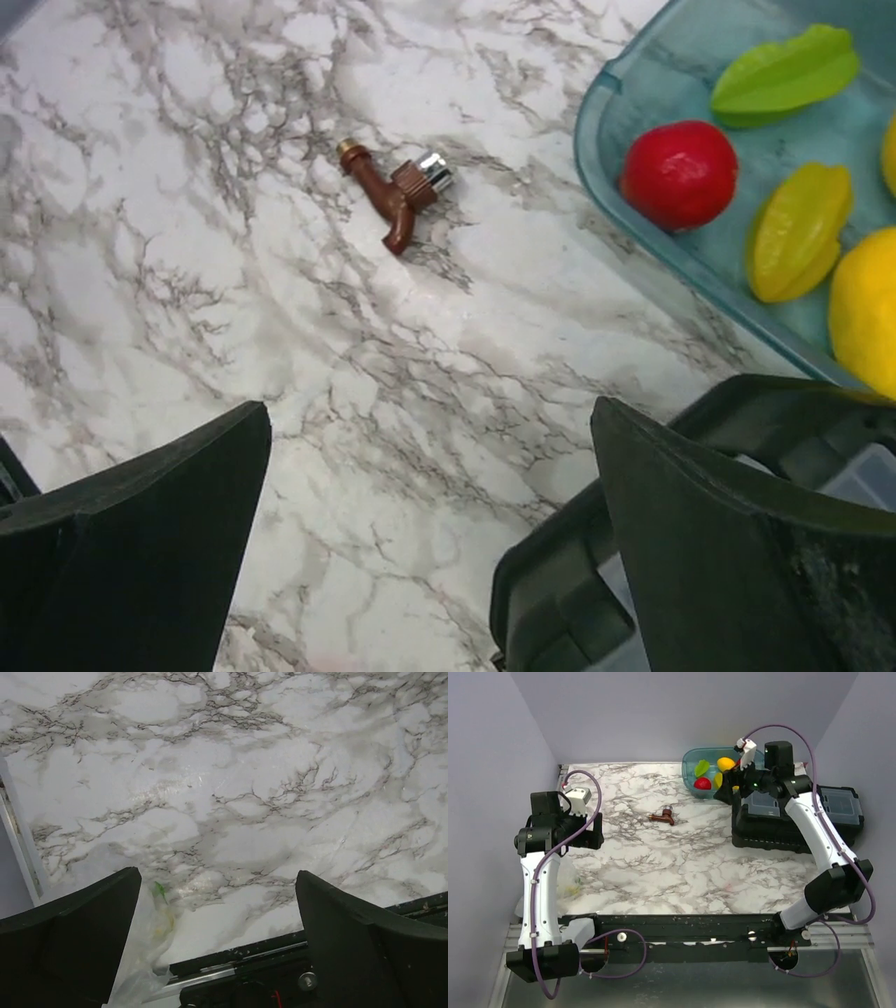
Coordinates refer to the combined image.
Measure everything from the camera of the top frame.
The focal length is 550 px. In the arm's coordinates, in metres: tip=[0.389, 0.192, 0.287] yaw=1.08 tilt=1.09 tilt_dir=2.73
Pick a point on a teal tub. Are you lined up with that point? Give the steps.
Teal tub: at (600, 140)
Going straight down, the gripper lands at: (498, 442)
Offset right in the image ≈ 0.077 m
Offset up in the image ≈ 0.190 m
Image right, in the arm's axes = (cos(yaw), sin(yaw)) = (cos(1.08), sin(1.08)) = (0.471, 0.882)
Image up, in the arm's axes = (-sin(yaw), cos(yaw)) = (-0.882, 0.471)
Move = offset right * image right + offset up * image up = 0.077 * (0.471, 0.882) + 0.190 * (-0.882, 0.471) = (-0.131, 0.157) m
Target = tip + move = (0.389, 0.192) + (-0.131, 0.157) = (0.258, 0.349) m
Length of the move = sqrt((-0.131)^2 + 0.157^2) = 0.204 m
Lined up (within 0.02 m)? 0.204 >= 0.02, so no
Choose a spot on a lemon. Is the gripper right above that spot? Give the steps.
Lemon: at (865, 310)
Going straight down, the gripper lands at: (498, 442)
Offset right in the image ≈ 0.235 m
Offset up in the image ≈ 0.076 m
Image right, in the arm's axes = (cos(yaw), sin(yaw)) = (cos(1.08), sin(1.08)) = (0.471, 0.882)
Image up, in the arm's axes = (-sin(yaw), cos(yaw)) = (-0.882, 0.471)
Move = offset right * image right + offset up * image up = 0.235 * (0.471, 0.882) + 0.076 * (-0.882, 0.471) = (0.044, 0.243) m
Target = tip + move = (0.389, 0.192) + (0.044, 0.243) = (0.433, 0.435) m
Length of the move = sqrt(0.044^2 + 0.243^2) = 0.247 m
Lined up (within 0.02 m)? 0.247 >= 0.02, so no
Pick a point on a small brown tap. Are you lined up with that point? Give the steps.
Small brown tap: at (397, 187)
Going straight down, the gripper lands at: (498, 442)
Offset right in the image ≈ -0.073 m
Offset up in the image ≈ 0.197 m
Image right, in the arm's axes = (cos(yaw), sin(yaw)) = (cos(1.08), sin(1.08)) = (0.471, 0.882)
Image up, in the arm's axes = (-sin(yaw), cos(yaw)) = (-0.882, 0.471)
Move = offset right * image right + offset up * image up = -0.073 * (0.471, 0.882) + 0.197 * (-0.882, 0.471) = (-0.208, 0.028) m
Target = tip + move = (0.389, 0.192) + (-0.208, 0.028) = (0.181, 0.220) m
Length of the move = sqrt((-0.208)^2 + 0.028^2) = 0.210 m
Lined up (within 0.02 m)? 0.210 >= 0.02, so no
